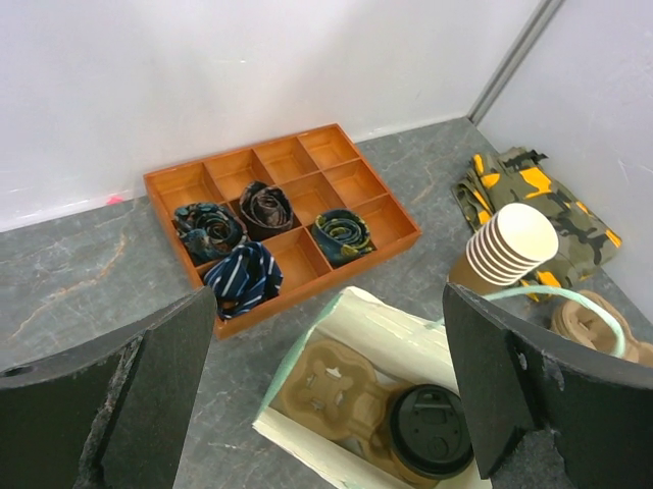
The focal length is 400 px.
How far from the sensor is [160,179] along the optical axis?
0.594 metres

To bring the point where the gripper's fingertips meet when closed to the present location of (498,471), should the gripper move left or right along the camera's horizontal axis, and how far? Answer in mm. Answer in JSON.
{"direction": "right", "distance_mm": 44}

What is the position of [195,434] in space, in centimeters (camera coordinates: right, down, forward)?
(-15.9, 22.0, 46.2)

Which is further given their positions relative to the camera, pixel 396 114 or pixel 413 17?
pixel 396 114

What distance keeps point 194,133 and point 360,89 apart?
0.958ft

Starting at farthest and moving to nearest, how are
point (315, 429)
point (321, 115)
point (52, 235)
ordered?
point (321, 115) → point (52, 235) → point (315, 429)

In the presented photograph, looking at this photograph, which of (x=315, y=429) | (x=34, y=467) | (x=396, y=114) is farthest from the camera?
(x=396, y=114)

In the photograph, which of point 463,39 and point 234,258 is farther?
point 463,39

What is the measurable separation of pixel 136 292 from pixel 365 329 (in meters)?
0.337

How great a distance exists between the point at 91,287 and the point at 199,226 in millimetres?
159

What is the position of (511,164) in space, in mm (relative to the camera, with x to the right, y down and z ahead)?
(361, -164, 802)

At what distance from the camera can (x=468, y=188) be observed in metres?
0.766

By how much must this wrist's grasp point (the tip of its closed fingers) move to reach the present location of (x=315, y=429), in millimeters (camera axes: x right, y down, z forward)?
(-17, 191, 305)

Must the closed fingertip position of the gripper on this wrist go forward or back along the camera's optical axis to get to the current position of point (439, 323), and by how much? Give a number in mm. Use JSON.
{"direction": "forward", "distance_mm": 140}

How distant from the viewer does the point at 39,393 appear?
0.061m

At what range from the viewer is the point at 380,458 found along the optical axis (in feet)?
1.486

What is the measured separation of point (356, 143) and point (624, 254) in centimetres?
57.0

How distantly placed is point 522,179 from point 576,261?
189 millimetres

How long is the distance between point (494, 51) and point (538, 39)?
0.084 metres

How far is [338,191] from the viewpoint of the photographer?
64.5 cm

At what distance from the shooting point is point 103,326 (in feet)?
1.637

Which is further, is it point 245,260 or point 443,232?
point 443,232

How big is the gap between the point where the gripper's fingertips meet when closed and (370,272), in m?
0.491

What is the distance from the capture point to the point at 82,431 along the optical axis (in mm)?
71

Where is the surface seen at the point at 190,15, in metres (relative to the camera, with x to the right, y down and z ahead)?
(-0.161, -0.261, 0.449)

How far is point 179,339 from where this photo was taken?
115mm

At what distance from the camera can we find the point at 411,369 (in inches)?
16.19
